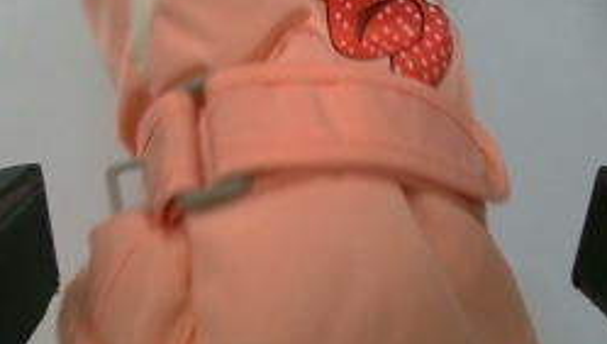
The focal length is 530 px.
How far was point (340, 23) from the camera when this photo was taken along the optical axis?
0.379 ft

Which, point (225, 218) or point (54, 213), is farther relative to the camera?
point (54, 213)

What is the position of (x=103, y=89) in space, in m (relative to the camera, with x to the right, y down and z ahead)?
(-0.075, -0.031, 0.195)

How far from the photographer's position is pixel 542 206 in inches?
7.61

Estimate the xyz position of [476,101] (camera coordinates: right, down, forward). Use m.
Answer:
(0.066, -0.027, 0.208)

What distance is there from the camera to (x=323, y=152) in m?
0.09

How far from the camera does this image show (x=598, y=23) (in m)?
0.23

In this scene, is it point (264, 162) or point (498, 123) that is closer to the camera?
point (264, 162)

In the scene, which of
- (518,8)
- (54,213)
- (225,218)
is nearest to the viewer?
(225,218)

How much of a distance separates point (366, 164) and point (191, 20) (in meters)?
0.05

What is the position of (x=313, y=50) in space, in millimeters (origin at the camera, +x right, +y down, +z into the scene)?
(2, -25, 110)

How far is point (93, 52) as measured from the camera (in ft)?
0.66

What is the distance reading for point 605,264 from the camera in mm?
76

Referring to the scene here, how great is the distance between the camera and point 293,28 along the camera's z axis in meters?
0.11

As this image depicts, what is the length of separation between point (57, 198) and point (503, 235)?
6.12 inches

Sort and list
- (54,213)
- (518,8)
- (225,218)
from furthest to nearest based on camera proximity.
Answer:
(518,8)
(54,213)
(225,218)

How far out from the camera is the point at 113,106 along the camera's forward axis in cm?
19.3

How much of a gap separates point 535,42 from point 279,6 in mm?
147

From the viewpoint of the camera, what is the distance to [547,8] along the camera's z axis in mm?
228

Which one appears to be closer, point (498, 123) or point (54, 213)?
point (54, 213)

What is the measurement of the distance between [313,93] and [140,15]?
0.04m

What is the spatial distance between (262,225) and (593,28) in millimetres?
201
